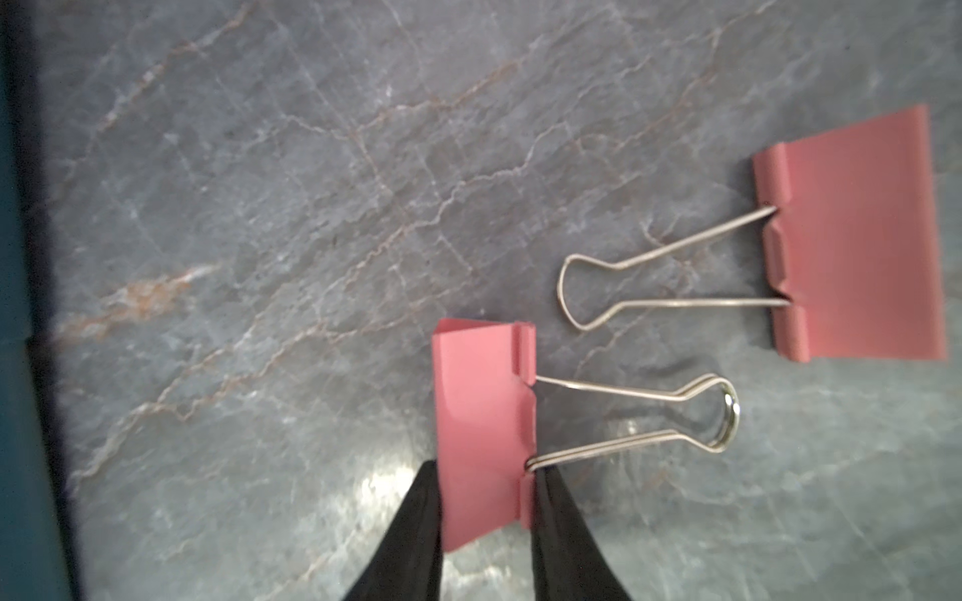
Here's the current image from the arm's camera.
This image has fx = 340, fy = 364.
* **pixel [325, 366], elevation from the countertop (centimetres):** 0.0
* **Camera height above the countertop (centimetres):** 9.5
